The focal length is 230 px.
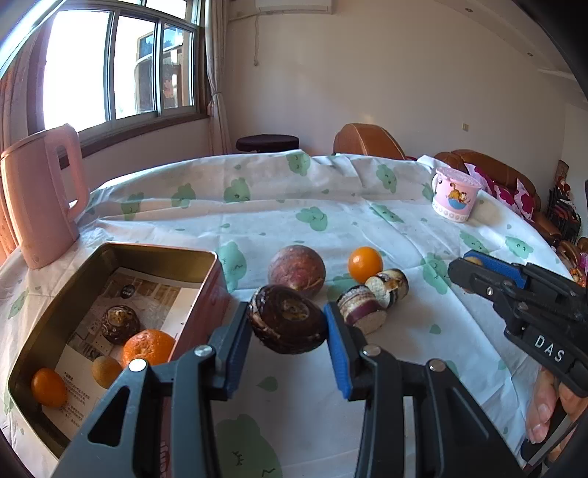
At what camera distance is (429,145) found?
6.553ft

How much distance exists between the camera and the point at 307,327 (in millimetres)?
100

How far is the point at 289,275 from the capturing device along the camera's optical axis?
17.2 cm

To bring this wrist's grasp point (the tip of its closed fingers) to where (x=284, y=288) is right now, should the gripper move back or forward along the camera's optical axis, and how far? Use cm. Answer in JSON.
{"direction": "back", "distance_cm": 1.8}

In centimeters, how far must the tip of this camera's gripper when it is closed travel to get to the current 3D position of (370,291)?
7.3

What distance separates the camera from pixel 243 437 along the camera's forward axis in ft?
0.327

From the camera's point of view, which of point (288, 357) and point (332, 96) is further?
point (332, 96)

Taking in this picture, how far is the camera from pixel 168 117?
4.425 feet

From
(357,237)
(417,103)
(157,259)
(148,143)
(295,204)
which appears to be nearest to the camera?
(157,259)

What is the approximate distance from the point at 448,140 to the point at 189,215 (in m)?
2.871

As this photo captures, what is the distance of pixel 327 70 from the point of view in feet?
5.698

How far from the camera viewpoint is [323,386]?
132 millimetres

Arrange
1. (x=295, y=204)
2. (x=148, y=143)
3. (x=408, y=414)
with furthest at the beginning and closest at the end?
(x=148, y=143), (x=295, y=204), (x=408, y=414)

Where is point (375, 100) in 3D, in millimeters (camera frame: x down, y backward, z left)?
(-1603, -1849, -933)

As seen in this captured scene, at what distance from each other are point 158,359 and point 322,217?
269mm

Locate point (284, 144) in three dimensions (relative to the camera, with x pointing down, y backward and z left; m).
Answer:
(-0.948, -1.828, 0.023)

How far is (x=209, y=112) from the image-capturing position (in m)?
1.827

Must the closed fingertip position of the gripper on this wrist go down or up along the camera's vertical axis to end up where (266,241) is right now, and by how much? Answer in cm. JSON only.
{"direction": "up", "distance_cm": 4.6}

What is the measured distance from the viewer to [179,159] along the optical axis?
5.303 ft

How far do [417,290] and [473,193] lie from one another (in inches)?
10.74

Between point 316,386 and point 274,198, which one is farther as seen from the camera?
point 274,198

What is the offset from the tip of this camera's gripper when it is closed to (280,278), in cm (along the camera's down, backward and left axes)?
(-1.4, -4.5, 0.5)

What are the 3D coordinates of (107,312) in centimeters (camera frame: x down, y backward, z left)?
(5.2, -14.1, 15.3)

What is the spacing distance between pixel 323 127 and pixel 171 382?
2.509 metres

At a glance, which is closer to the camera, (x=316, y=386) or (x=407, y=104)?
(x=316, y=386)

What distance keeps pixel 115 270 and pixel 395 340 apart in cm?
29.2

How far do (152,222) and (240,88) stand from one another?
7.853ft
